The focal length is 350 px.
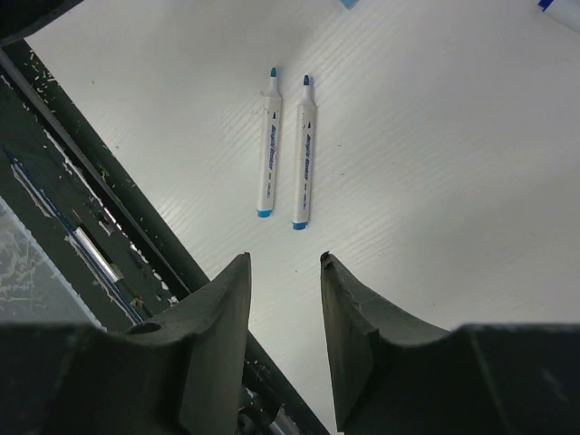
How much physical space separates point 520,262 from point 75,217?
40.0cm

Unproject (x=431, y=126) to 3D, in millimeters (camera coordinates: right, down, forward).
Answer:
(92, -60, 229)

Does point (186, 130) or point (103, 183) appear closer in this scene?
point (186, 130)

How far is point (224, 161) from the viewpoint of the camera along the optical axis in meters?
0.289

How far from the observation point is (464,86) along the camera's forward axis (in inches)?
8.51

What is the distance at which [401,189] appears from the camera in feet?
0.807

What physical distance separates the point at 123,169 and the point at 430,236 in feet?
0.933

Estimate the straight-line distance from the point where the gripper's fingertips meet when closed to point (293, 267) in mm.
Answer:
146

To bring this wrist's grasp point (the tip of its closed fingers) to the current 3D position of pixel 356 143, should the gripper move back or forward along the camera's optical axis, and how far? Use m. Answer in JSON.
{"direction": "forward", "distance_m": 0.099}

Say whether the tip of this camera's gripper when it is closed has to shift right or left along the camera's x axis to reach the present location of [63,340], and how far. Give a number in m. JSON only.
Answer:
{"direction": "left", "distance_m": 0.020}

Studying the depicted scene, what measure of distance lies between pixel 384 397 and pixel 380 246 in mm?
209

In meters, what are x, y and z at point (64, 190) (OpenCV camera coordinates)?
(-0.232, -0.029, 0.361)

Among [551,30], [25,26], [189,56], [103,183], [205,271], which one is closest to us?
[25,26]

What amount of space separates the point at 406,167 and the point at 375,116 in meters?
0.040

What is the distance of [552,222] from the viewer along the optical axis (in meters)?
0.220

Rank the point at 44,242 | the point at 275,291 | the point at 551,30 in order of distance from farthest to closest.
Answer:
the point at 44,242
the point at 275,291
the point at 551,30

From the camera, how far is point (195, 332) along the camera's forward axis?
70mm

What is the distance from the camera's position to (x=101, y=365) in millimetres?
35

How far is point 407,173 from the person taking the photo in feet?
0.793

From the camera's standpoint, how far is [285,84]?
0.833 feet

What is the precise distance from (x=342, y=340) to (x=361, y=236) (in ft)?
0.595

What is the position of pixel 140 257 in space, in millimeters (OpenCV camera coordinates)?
(-149, 39, 350)

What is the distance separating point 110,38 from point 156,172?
0.117 meters

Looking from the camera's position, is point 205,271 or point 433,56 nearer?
point 433,56

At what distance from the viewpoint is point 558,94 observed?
20.1cm

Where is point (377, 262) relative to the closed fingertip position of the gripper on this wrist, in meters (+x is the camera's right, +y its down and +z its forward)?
(0.068, 0.016, 0.117)

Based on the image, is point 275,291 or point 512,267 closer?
point 512,267
